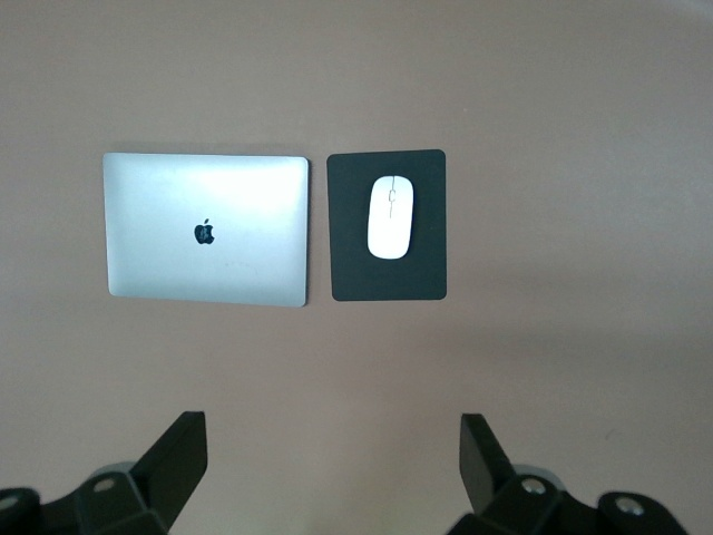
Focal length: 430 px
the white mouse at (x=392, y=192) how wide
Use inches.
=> 2.3 in
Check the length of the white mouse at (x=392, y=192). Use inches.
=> 4.4 in
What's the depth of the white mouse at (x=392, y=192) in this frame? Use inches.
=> 23.1 in
